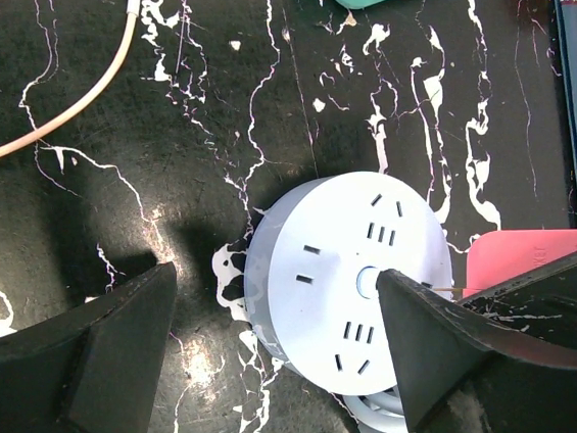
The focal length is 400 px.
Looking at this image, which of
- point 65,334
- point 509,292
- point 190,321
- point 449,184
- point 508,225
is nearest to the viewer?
point 65,334

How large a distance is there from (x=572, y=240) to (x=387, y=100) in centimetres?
11.3

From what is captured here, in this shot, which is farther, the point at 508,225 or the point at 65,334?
the point at 508,225

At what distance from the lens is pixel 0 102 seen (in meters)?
0.14

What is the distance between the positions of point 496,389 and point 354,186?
0.372ft

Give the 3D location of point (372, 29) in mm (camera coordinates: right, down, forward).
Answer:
(45, -100, 214)

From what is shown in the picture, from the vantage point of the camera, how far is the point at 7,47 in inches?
5.59

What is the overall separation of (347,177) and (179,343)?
0.10 meters

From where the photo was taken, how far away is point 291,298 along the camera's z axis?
6.37 inches

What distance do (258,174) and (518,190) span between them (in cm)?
19.1

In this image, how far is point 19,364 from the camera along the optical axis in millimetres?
61

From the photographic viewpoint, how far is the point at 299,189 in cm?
18.6

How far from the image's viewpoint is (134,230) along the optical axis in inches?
6.40

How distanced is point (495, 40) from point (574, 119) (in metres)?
0.09

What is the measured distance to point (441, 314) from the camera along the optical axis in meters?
0.10

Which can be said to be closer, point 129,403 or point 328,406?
point 129,403

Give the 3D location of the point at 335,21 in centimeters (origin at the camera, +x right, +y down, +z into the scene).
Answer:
(2.4, -9.9, 20.4)

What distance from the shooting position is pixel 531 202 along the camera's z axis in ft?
0.92

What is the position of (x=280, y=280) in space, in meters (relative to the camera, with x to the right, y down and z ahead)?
(-0.003, 0.026, 0.160)

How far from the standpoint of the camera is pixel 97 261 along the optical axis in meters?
0.16

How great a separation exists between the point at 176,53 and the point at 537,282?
0.555ft

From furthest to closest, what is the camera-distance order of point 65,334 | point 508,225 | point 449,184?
1. point 508,225
2. point 449,184
3. point 65,334

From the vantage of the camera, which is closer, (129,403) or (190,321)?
(129,403)
